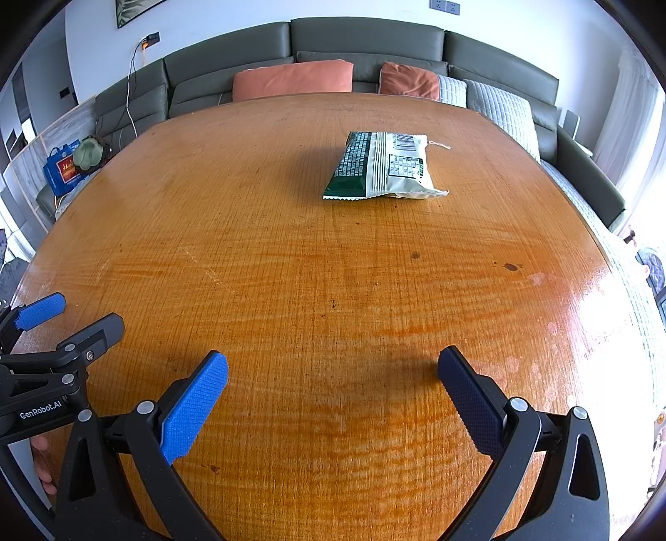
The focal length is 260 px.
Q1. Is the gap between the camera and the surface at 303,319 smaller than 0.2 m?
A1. yes

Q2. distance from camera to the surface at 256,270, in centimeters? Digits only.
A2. 14.3

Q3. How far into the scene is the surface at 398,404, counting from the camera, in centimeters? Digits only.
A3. 9.9

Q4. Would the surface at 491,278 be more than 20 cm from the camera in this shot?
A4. no

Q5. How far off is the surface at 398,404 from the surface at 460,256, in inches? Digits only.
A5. 4.0

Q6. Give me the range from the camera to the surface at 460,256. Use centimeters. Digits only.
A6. 14.9

